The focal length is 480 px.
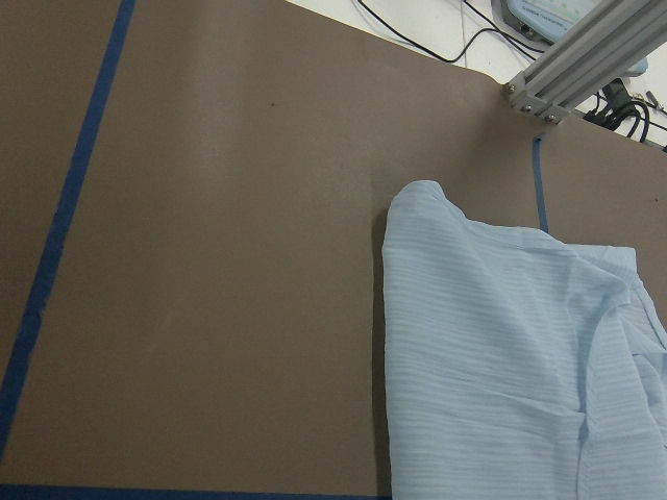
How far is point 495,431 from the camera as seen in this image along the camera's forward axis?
14.26 inches

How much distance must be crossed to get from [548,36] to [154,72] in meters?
0.634

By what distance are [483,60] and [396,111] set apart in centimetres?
33.5

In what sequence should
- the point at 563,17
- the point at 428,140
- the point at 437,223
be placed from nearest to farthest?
the point at 437,223 → the point at 428,140 → the point at 563,17

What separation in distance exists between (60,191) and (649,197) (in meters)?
0.595

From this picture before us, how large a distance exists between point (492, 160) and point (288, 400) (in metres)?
0.305

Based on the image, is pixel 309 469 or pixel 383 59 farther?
pixel 383 59

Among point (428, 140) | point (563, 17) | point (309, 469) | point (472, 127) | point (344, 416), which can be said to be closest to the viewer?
point (309, 469)

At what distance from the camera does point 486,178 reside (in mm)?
459

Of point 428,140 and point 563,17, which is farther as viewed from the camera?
point 563,17

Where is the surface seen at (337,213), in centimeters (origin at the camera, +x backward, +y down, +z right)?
(-37.8, -3.1, 0.2)

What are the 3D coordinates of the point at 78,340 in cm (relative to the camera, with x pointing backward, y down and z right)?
(-27.6, 5.0, -14.6)

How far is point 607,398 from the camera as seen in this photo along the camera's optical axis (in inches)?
16.51

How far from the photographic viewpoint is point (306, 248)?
1.170ft

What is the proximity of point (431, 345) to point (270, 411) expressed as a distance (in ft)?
0.439

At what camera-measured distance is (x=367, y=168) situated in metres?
0.406

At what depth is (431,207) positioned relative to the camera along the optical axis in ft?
1.357

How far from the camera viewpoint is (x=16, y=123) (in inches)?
11.98

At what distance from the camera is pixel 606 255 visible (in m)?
0.480

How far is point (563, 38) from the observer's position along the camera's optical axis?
0.451m

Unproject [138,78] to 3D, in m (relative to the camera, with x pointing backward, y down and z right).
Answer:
(-0.350, -0.126, -0.142)

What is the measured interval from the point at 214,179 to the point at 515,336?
0.892 ft

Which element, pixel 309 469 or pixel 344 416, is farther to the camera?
pixel 344 416
